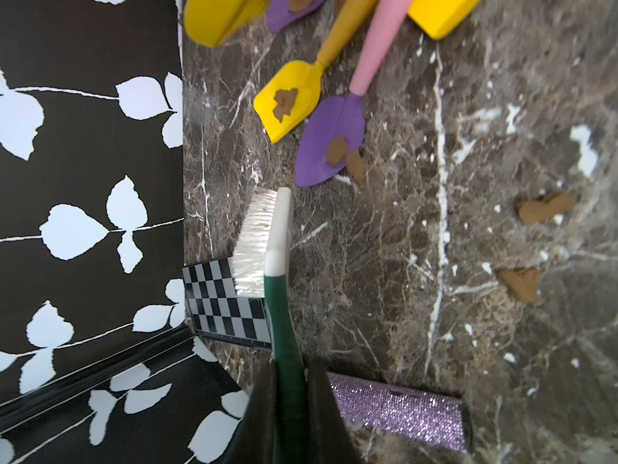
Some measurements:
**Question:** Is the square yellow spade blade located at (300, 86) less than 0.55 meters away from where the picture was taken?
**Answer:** Yep

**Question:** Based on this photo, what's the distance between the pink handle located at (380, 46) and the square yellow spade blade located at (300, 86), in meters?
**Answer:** 0.101

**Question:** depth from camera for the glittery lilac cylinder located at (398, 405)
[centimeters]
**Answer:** 26.1

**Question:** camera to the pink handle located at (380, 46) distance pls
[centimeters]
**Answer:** 22.9

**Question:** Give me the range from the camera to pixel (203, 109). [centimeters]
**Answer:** 45.2

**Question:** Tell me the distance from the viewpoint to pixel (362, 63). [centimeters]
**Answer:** 24.1

